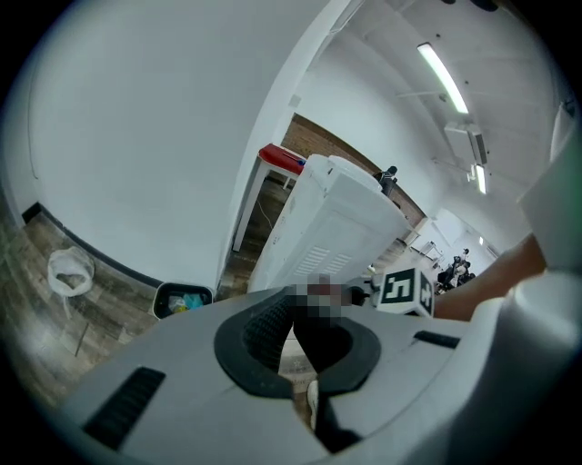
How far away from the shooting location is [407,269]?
0.158 meters

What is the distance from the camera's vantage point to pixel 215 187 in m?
0.299

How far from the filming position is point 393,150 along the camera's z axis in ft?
7.132

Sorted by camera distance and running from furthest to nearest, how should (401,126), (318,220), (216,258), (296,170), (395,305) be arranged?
(401,126) > (296,170) > (216,258) > (318,220) > (395,305)

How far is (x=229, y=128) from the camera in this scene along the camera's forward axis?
23.3 centimetres

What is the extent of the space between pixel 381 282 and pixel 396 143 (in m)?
3.287

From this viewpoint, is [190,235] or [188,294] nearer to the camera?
[190,235]

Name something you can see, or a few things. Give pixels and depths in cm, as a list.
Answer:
- dispenser [332,227]: 28.5 cm

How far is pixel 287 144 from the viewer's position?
2.231m

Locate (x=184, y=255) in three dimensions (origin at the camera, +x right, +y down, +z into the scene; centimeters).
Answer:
(-38.4, 9.5, 41.4)

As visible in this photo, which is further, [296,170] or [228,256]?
[228,256]

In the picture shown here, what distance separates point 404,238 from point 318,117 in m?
4.220

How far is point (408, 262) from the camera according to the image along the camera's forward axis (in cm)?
256.9

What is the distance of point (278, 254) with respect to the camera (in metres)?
0.411

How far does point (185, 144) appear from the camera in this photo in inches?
9.13

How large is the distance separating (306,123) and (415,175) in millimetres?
2747

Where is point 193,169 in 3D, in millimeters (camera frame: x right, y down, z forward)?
(-230, -141, 267)

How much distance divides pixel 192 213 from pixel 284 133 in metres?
2.382
